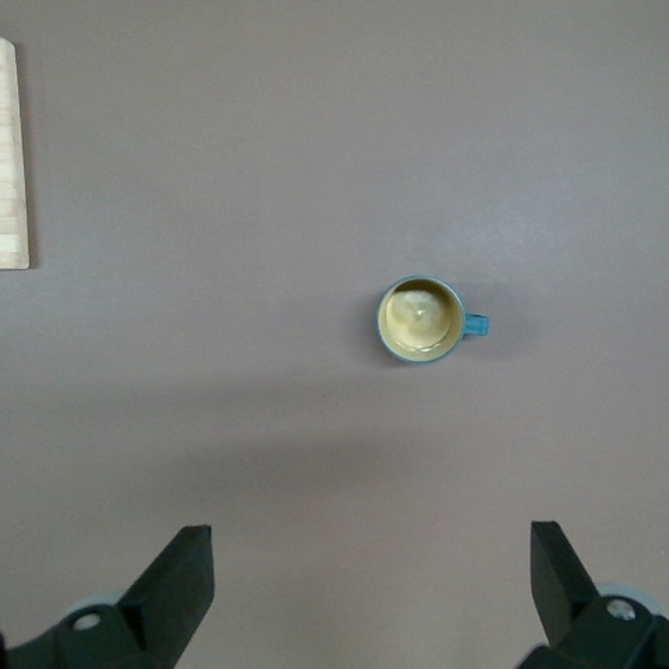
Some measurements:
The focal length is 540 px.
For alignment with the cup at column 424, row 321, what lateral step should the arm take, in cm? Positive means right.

+3.3

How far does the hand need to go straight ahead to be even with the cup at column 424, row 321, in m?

0.429

